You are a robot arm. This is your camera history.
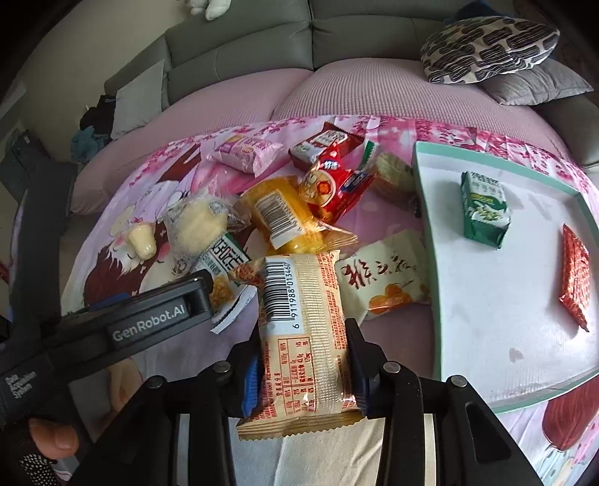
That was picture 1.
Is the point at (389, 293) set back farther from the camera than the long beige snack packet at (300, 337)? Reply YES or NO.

YES.

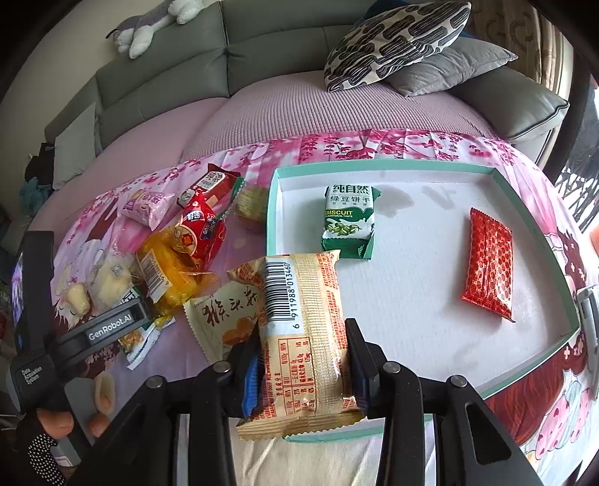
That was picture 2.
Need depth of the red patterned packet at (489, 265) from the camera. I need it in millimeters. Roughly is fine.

Approximately 157 mm.

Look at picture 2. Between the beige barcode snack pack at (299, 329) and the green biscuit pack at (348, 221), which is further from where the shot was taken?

The green biscuit pack.

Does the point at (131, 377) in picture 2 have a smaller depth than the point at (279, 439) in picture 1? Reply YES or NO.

NO.

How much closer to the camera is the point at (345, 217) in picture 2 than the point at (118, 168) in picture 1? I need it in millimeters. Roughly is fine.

400 mm.

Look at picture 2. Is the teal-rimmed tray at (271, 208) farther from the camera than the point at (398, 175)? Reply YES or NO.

NO.

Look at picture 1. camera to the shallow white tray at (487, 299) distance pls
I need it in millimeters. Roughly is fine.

Approximately 132 mm.

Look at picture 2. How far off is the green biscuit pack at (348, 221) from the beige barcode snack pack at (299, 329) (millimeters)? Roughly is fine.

Approximately 111 mm.

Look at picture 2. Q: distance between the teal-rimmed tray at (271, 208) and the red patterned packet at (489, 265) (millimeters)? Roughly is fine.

Approximately 202 mm.

